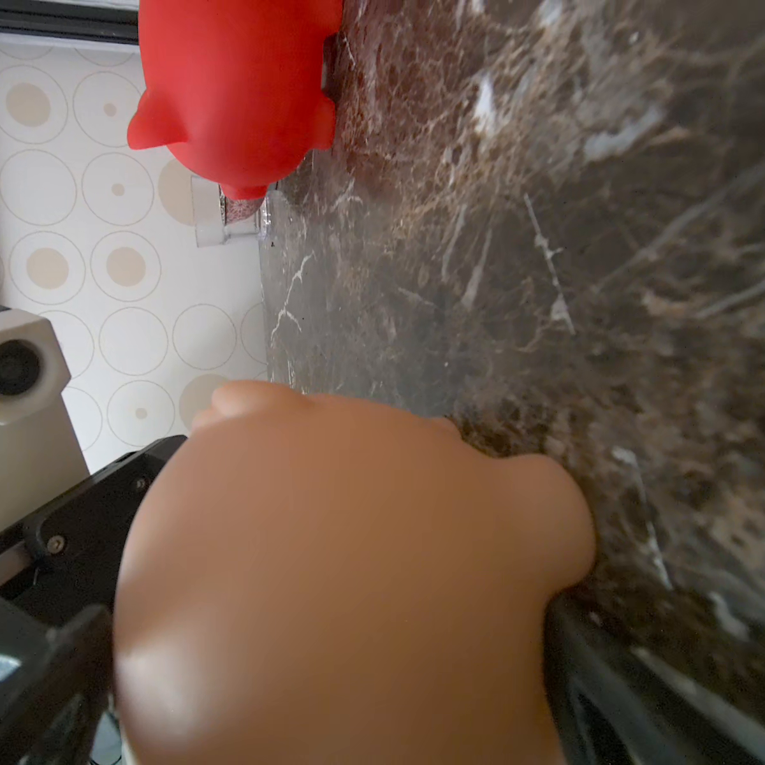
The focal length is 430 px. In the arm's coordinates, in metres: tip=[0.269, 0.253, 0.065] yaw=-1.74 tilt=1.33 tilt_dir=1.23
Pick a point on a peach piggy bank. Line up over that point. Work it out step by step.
Peach piggy bank: pixel (400, 577)
Where the gripper would land: (330, 624)
Gap right in the picture ≈ 0.011 m
Gap up in the picture ≈ 0.019 m
Picture right, in the arm's axes = (cos(yaw), sin(yaw)) = (cos(-1.74), sin(-1.74)) = (-0.168, -0.986)
Picture up, in the arm's axes = (-sin(yaw), cos(yaw)) = (0.986, -0.168)
Move = gap right × picture right + gap up × picture up = 0.011 × (-0.168, -0.986) + 0.019 × (0.986, -0.168) = (0.017, -0.014) m
Target = tip + move = (0.269, 0.253) + (0.017, -0.014) = (0.286, 0.239) m
Length of the move = √(0.017² + (-0.014)²) = 0.022 m
Lined up already (within 0.02 m)? 0.022 ≥ 0.02, so no
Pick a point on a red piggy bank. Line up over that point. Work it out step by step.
Red piggy bank: pixel (234, 104)
Where the gripper would land: (330, 624)
Gap right in the picture ≈ -0.176 m
Gap up in the picture ≈ 0.138 m
Picture right, in the arm's axes = (cos(yaw), sin(yaw)) = (cos(-1.74), sin(-1.74)) = (-0.168, -0.986)
Picture up, in the arm's axes = (-sin(yaw), cos(yaw)) = (0.986, -0.168)
Move = gap right × picture right + gap up × picture up = -0.176 × (-0.168, -0.986) + 0.138 × (0.986, -0.168) = (0.166, 0.150) m
Target = tip + move = (0.269, 0.253) + (0.166, 0.150) = (0.435, 0.403) m
Length of the move = √(0.166² + 0.150²) = 0.224 m
Lined up already (within 0.02 m)? 0.224 ≥ 0.02, so no
